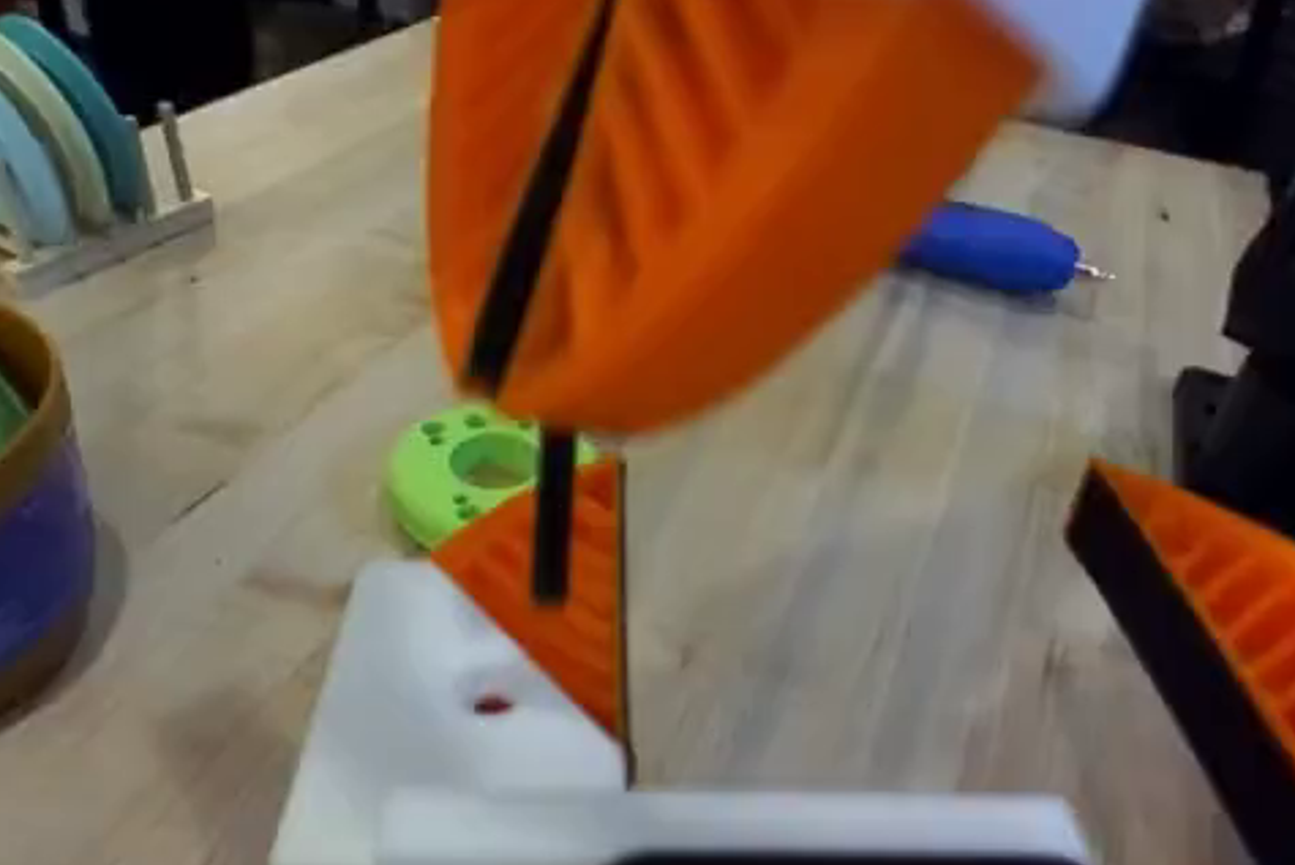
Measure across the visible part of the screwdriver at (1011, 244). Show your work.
Actual size ≈ 4.6 cm
Endpoints: (1000, 291), (1019, 216)
Size in pixels = √((1019 - 1000)² + (291 - 216)²) = 77 px
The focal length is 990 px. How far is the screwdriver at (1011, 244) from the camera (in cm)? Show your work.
Distance from the camera = focal length × actual size / size in pixels = 990 × 4.6 / 77 = 59.1 cm
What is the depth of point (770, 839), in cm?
10.5
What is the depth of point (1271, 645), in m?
0.10
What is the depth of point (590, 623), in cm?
14.8
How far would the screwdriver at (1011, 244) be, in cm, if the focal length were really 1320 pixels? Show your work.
Distance from the camera = focal length × actual size / size in pixels = 1320 × 4.6 / 77 = 78.9 cm
